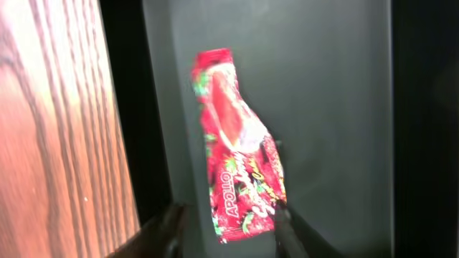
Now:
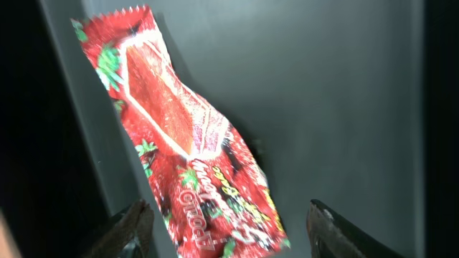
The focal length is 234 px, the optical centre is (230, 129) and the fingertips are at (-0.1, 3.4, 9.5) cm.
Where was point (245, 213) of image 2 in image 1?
[265, 194]
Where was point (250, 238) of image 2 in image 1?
[265, 213]
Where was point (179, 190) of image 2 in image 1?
[222, 171]
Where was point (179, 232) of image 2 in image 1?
[216, 201]
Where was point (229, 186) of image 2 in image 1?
[258, 172]
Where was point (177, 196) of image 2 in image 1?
[220, 174]
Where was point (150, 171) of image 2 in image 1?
[209, 153]
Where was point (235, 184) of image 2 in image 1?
[262, 171]
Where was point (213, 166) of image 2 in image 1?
[249, 157]
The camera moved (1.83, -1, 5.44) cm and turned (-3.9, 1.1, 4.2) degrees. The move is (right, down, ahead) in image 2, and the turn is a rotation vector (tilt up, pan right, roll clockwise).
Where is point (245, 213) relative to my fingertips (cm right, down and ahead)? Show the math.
Same point in image 1: (265, 194)
Lens distortion: small
With the camera's turn undone = (265, 194) rotated by (3.9, -1.1, -4.2) degrees = (264, 174)
Parallax in y = 174 - 213 = -39 px
Pixels from centre = 174 - 129 = 45 px
Depth = (focal length × move down - pixels from centre × move ahead) / parallax = (234 × (-1) - 45 × 5.44) / (-39) = (-234 - 244.8) / (-39) = -478.8 / (-39) = 12.3 cm
Right of the camera = (x - centre x) × depth / focal length = (245 - 230) × 12.3 / 234 = 0.8 cm
Down from the camera = (y - centre y) × depth / focal length = (213 - 129) × 12.3 / 234 = 4.4 cm
From the fingertips = (right, down, depth) - fingertips = (0.8, 4.4, 12.3) - (-0.1, 3.4, 9.5) = (0.9, 1.0, 2.8) cm
Would closing now pinch that exact spot? no
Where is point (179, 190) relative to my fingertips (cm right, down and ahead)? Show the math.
Same point in image 1: (222, 171)
Lens distortion: small
With the camera's turn undone = (222, 171) rotated by (3.9, -1.1, -4.2) degrees = (220, 155)
Parallax in x = 220 - 179 = 41 px
Pixels from centre = 220 - 230 = -10 px
Depth = (focal length × move right - pixels from centre × move ahead) / parallax = (234 × 1.83 - (-10) × 5.44) / 41 = (428.22 - (-54.4)) / 41 = 482.62 / 41 = 11.8 cm
Right of the camera = (x - centre x) × depth / focal length = (179 - 230) × 11.8 / 234 = -2.6 cm
Down from the camera = (y - centre y) × depth / focal length = (190 - 129) × 11.8 / 234 = 3.1 cm
From the fingertips = (right, down, depth) - fingertips = (-2.6, 3.1, 11.8) - (-0.1, 3.4, 9.5) = (-2.5, -0.3, 2.3) cm
Would closing now pinch that exact spot? no
